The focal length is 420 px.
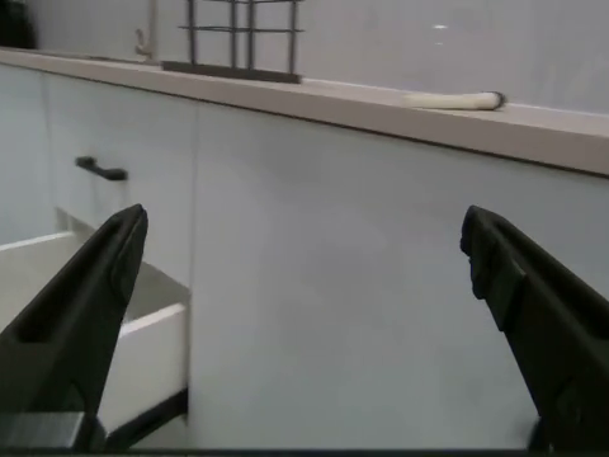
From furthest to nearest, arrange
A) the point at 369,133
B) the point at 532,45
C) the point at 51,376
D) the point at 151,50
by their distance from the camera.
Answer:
1. the point at 151,50
2. the point at 532,45
3. the point at 369,133
4. the point at 51,376

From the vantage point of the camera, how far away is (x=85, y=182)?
0.591 meters

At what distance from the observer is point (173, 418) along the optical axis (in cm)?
55.5

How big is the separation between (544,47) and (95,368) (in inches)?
34.19

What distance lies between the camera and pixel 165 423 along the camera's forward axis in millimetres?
547

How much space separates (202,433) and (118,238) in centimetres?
53.3

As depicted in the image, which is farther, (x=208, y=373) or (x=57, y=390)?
(x=208, y=373)

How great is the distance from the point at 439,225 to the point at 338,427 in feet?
0.722

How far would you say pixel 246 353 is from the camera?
45.3 cm

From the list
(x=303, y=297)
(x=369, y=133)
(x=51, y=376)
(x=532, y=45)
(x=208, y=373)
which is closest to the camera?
(x=51, y=376)

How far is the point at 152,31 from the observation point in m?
1.131

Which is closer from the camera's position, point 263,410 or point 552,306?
point 552,306

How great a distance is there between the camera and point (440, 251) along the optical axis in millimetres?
299

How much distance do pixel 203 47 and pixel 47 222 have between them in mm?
670

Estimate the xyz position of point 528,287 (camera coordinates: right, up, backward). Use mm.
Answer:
(48, -13, -93)

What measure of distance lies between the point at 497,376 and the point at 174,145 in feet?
1.205

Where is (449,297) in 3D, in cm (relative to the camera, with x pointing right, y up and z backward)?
(10.2, -4.9, -30.2)

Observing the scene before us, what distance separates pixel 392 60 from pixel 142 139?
0.603 metres

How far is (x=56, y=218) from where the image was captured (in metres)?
0.692

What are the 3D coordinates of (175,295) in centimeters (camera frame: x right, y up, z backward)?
(-16.2, -8.4, -51.5)

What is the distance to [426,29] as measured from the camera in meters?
0.834

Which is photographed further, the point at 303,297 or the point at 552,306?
the point at 303,297

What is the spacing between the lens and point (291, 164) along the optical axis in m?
0.355
